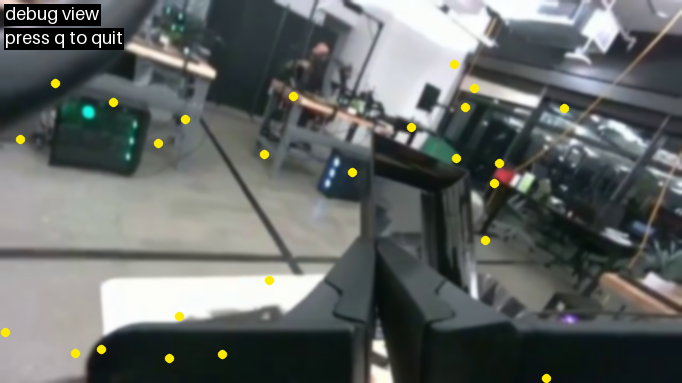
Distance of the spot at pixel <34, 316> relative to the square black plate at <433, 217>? roughly 1.55 m
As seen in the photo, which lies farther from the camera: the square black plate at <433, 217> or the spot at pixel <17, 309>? the spot at pixel <17, 309>
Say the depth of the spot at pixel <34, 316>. roughly 1.16 m
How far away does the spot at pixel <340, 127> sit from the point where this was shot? roughly 3.75 m
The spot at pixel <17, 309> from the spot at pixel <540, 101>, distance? roughly 4.97 m
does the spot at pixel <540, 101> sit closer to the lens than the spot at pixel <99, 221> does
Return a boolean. false
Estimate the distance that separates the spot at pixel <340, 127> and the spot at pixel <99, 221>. roughly 2.50 m
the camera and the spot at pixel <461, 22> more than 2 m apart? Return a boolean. true
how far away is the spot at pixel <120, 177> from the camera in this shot roughly 2.19 m
